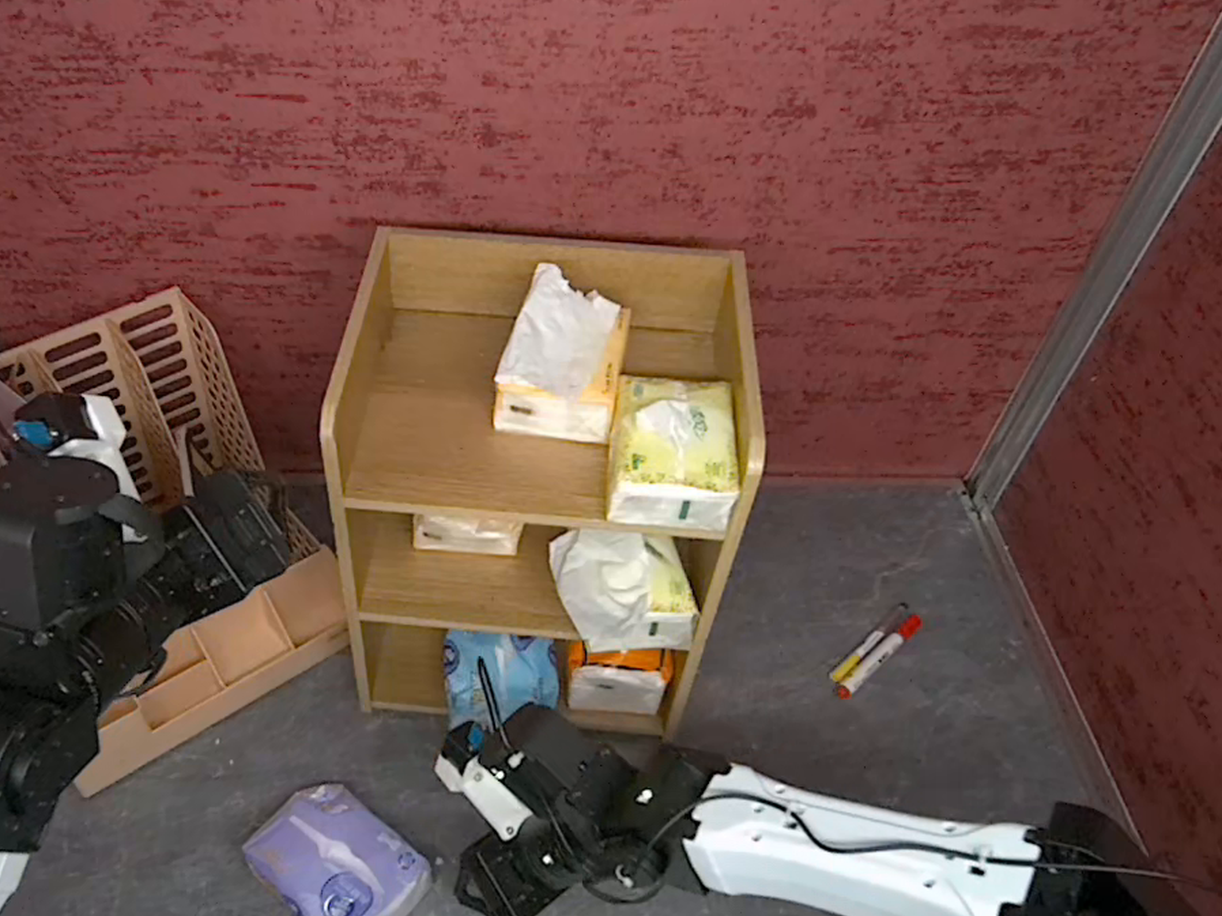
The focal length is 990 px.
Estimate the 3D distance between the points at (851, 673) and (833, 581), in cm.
13.7
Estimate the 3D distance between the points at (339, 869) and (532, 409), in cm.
42.3
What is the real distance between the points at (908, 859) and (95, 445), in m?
0.484
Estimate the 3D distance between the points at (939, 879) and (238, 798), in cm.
66.3
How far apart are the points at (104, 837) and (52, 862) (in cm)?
5.0
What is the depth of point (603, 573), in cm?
84.1
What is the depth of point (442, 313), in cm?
92.3
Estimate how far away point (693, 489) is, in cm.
72.4
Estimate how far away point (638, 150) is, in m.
0.931
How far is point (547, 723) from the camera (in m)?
0.654
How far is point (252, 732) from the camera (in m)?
1.010
